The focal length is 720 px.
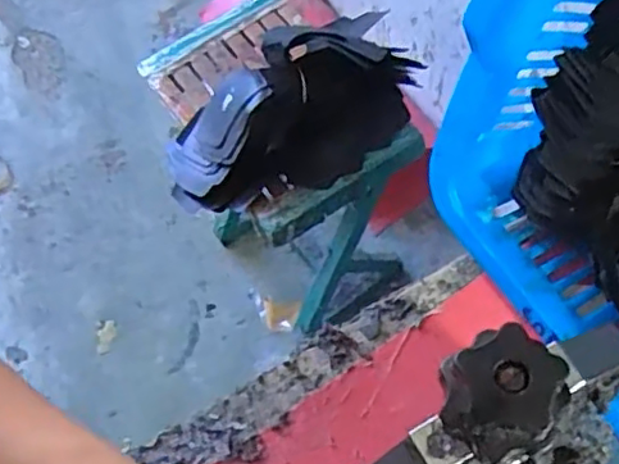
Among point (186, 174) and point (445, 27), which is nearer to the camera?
point (186, 174)

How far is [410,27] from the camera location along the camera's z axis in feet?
4.132

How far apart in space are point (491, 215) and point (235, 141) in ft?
1.308

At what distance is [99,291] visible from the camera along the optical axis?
1.461 m

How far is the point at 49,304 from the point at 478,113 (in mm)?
1131

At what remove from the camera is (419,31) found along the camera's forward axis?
4.129ft

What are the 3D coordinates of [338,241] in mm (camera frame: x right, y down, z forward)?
(47, 15, 1134)

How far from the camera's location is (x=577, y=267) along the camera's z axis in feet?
1.856

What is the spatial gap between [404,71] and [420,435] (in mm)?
750

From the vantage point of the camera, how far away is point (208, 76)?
40.64 inches

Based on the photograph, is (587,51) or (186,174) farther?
(186,174)

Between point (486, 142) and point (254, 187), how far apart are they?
37.5 cm

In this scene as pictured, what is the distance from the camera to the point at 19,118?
1.626 m

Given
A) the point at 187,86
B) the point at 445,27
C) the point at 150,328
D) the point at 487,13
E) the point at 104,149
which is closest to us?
the point at 487,13

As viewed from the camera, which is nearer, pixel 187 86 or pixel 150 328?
pixel 187 86

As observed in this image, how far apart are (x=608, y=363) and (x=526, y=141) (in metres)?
0.326

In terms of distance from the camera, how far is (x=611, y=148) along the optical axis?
0.529 m

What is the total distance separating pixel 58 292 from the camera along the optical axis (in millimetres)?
1466

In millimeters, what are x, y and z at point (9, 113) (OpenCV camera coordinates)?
(-653, -259, 1642)

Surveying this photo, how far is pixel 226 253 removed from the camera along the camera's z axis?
4.746 ft

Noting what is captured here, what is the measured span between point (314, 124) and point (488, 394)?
685mm

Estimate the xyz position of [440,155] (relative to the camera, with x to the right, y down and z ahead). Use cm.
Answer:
(10.6, -6.2, 57.9)

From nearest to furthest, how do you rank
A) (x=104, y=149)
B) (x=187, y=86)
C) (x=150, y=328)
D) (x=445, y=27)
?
1. (x=187, y=86)
2. (x=445, y=27)
3. (x=150, y=328)
4. (x=104, y=149)
